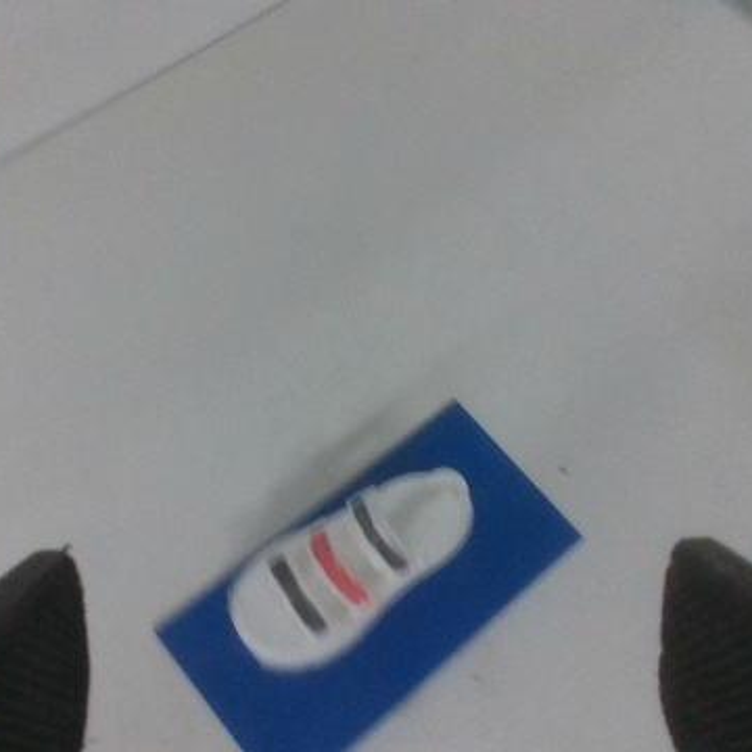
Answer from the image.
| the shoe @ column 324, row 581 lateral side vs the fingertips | Left |
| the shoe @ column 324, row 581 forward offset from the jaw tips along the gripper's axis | 250 millimeters |
